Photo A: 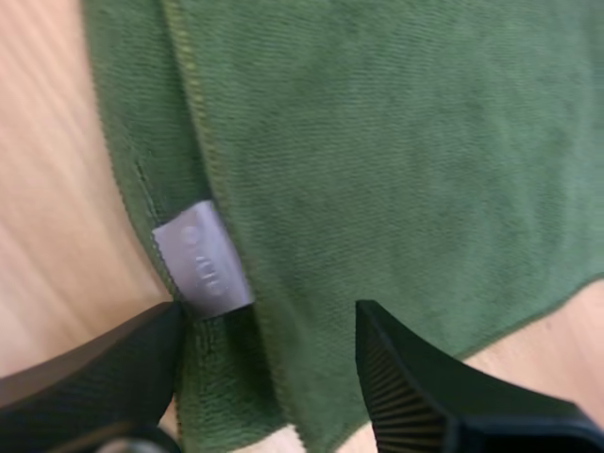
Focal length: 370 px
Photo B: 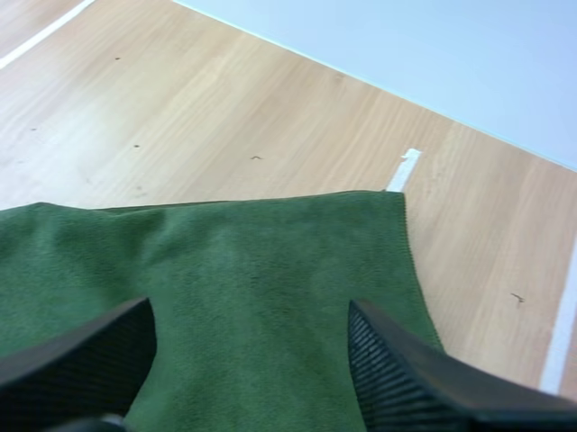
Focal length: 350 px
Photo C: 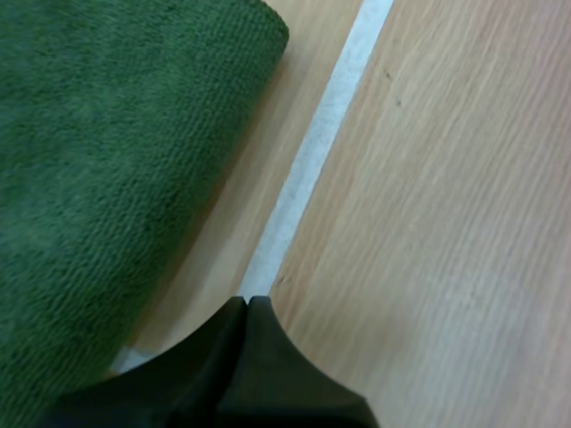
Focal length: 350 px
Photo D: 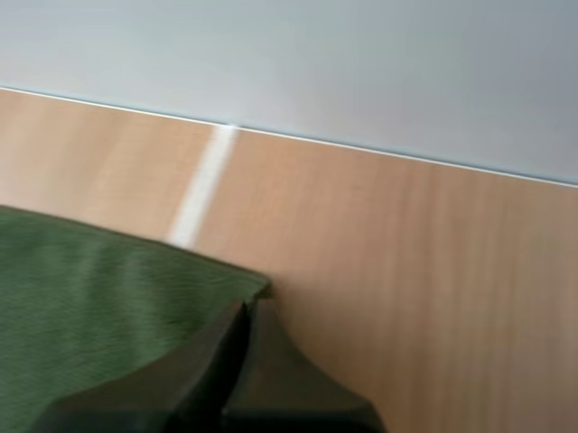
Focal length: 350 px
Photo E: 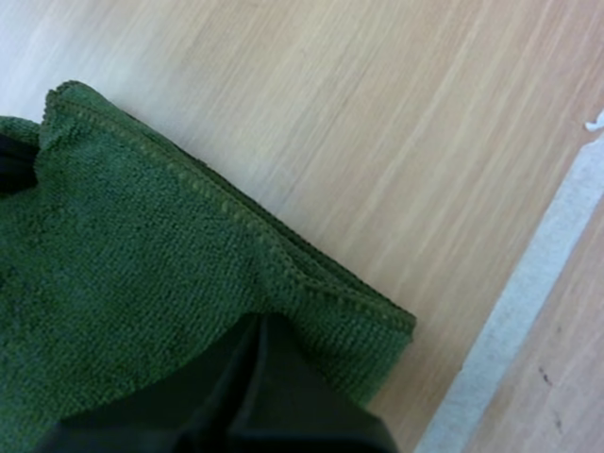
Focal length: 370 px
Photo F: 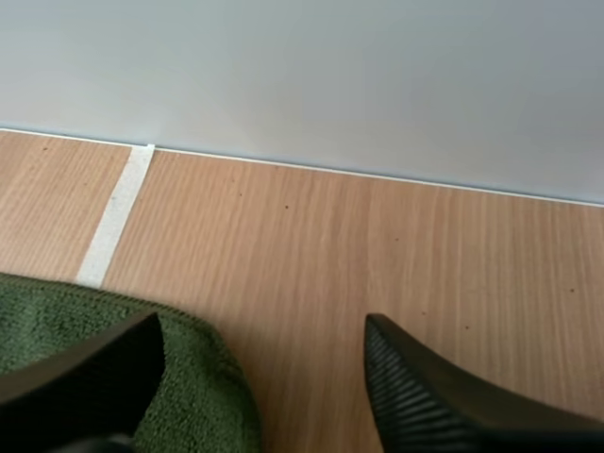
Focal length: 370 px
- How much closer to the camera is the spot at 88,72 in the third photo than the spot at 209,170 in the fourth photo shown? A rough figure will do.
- 2 in.
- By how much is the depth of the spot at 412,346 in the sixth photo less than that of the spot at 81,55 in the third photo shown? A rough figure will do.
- 1 in.
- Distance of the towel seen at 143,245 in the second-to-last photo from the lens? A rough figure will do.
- Approx. 5 in.
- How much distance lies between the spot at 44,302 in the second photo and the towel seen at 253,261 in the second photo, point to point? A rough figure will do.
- Approx. 6 in.
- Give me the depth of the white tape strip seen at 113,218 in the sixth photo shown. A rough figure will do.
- Approx. 6 in.
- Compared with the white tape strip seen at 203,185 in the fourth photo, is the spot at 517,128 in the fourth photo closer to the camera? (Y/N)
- Y.
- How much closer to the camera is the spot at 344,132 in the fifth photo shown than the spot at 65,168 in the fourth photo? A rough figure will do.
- 2 in.
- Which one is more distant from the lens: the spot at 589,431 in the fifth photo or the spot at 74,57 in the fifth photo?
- The spot at 74,57 in the fifth photo.
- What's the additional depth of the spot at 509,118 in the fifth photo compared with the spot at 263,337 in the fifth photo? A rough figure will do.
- Approx. 1 in.
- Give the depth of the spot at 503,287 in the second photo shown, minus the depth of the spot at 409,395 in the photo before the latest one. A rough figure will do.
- 7 in.
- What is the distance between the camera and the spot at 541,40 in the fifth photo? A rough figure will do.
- Approx. 5 in.
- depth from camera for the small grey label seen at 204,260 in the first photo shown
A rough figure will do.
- Approx. 5 in.
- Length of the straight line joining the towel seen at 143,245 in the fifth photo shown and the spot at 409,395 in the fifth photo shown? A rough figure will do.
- Approx. 4 in.
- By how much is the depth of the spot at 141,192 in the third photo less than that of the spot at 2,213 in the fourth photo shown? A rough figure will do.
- 3 in.
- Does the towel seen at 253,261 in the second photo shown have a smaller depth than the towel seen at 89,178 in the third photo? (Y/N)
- N.
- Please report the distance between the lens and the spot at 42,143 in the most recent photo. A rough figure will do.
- Approx. 7 in.
